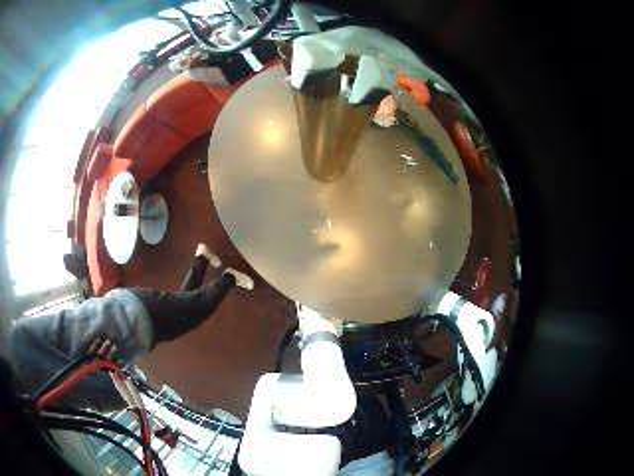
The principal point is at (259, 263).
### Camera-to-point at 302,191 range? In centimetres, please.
31.2cm.

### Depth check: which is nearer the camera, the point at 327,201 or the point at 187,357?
The point at 327,201.

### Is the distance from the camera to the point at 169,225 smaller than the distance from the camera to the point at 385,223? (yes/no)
No.

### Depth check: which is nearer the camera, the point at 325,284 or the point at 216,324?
The point at 325,284.

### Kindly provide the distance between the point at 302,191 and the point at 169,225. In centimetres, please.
156.1cm.

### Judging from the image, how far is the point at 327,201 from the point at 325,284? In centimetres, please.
19.5cm.

